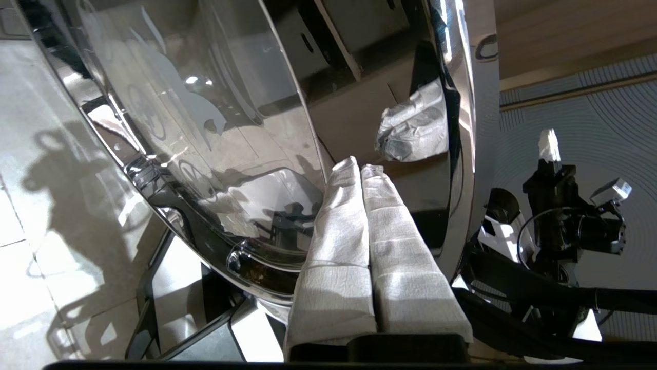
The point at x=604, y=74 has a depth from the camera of 34 in.
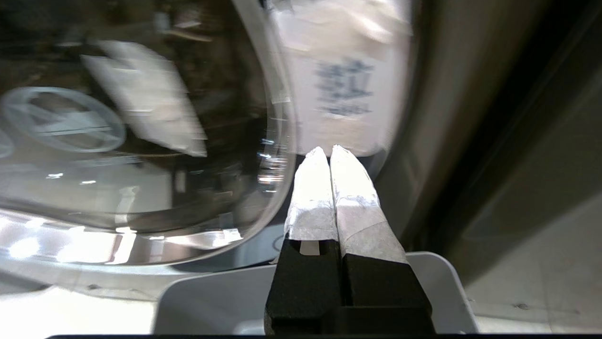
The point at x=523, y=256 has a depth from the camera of 13 in.
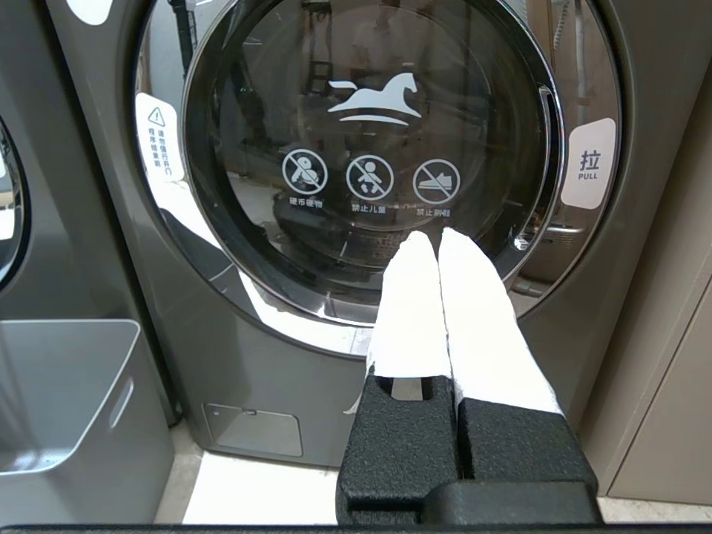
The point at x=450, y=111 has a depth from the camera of 20 in.
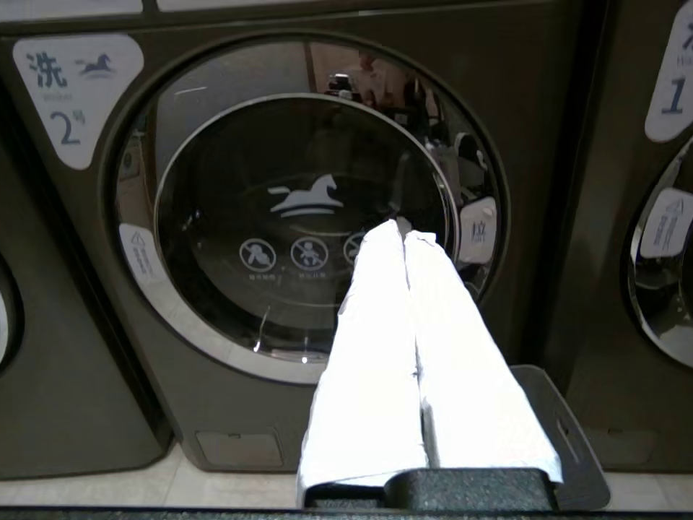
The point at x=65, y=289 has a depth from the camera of 30 in.
